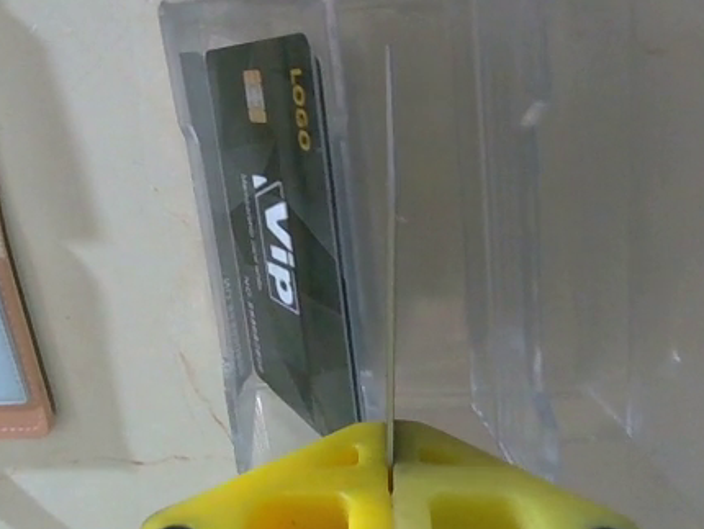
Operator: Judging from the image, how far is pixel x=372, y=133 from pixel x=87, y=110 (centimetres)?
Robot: 7.9 centimetres
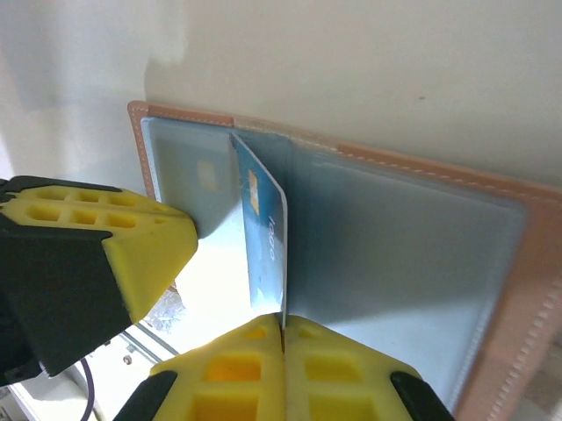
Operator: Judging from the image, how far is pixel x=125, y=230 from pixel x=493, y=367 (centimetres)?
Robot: 11.9 centimetres
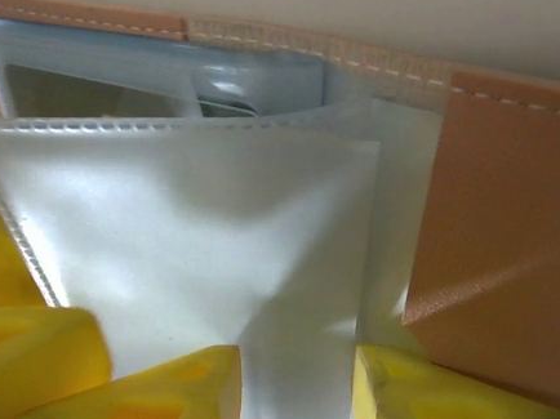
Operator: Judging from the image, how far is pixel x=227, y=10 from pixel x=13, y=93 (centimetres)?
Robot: 5.0 centimetres
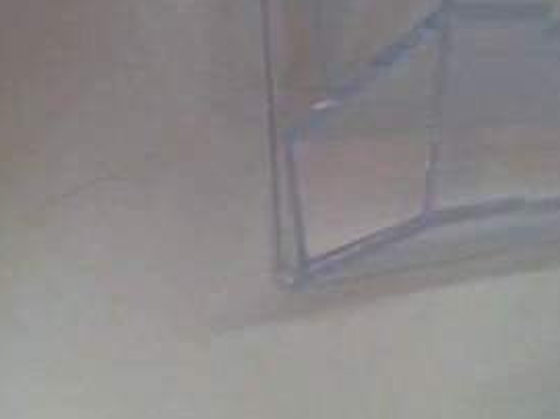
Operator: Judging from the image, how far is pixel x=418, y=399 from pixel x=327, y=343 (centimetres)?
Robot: 3.2 centimetres
